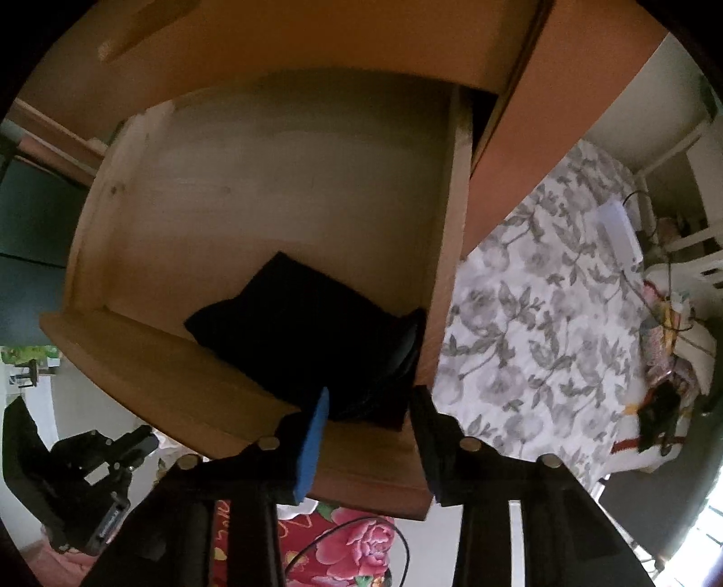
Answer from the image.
How far does the red flowered fabric at pixel (353, 541) lie from the point of view of this shot, in cm?
Roughly 23.1 cm
Please determine whether the folded black cloth at pixel (312, 334) is closer to the camera than the grey floral sheet at pixel (542, 306). Reply YES or NO.
YES
Between point (581, 367) and point (422, 495), what's closest to the camera?
Point (422, 495)
With point (230, 292) as zero, what's the depth of point (510, 246), in cm?
Roughly 14.6 cm
Tell me the distance between the camera and point (318, 259). In cm, please.
Roughly 19.7 cm
I want to know how far point (516, 119) is from the camera. In cm, please.
Roughly 9.9 cm
